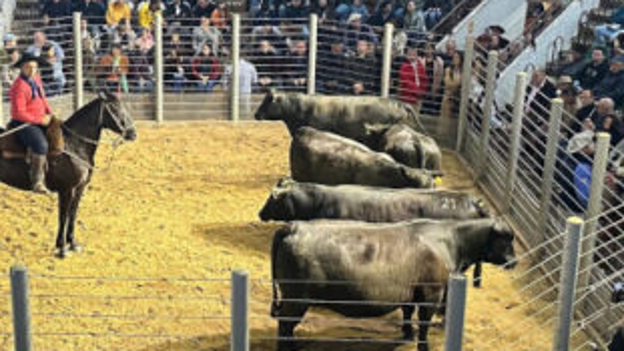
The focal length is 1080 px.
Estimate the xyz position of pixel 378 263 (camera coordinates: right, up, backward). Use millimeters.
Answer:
(552, -741, -9032)

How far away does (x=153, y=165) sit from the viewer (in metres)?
14.5

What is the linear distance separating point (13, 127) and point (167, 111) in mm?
5939

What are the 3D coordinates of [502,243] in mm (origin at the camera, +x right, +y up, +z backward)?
(1703, -613, -9705)

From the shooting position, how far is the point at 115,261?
10.9 metres

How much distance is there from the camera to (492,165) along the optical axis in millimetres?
13747

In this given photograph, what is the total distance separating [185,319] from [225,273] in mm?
1309

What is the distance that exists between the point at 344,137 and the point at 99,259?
426cm

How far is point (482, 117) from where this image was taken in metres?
14.8

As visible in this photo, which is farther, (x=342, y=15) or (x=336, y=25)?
(x=342, y=15)

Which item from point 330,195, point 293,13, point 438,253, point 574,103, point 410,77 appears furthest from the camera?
point 293,13

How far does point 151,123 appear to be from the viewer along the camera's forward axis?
16.6 metres

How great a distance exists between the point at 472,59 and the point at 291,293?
654 centimetres

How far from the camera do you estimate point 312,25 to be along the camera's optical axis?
16.7 metres

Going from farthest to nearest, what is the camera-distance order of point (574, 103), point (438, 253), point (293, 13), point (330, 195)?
point (293, 13) > point (574, 103) > point (330, 195) > point (438, 253)

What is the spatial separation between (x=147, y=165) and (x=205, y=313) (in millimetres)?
5006

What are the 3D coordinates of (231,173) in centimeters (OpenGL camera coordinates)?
(-108, 3, -1438)

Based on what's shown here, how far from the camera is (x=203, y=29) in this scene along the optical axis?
17726mm

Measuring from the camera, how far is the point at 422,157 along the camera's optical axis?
13270mm

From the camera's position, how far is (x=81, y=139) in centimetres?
1190

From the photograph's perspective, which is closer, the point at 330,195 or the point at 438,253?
the point at 438,253

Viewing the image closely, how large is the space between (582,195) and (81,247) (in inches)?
205

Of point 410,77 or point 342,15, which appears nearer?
point 410,77
